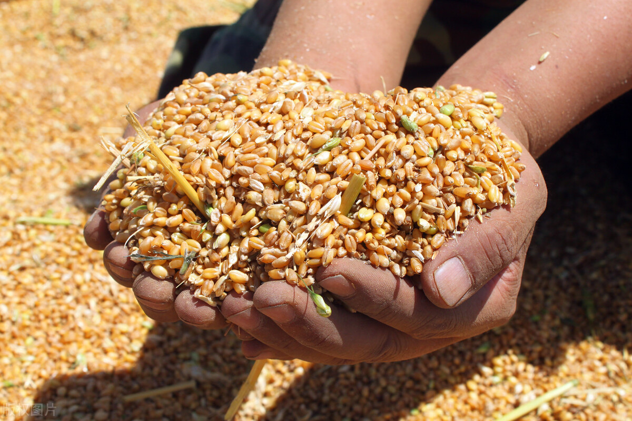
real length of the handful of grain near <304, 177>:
15 cm.
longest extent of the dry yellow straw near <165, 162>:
5 cm.
